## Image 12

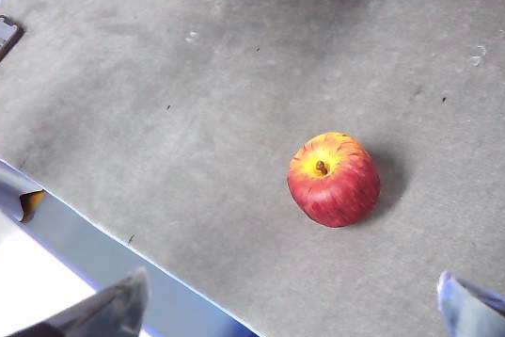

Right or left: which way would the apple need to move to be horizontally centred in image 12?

left

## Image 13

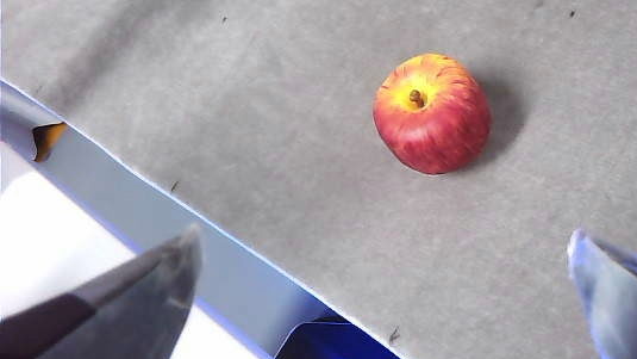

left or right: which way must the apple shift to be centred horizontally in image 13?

left

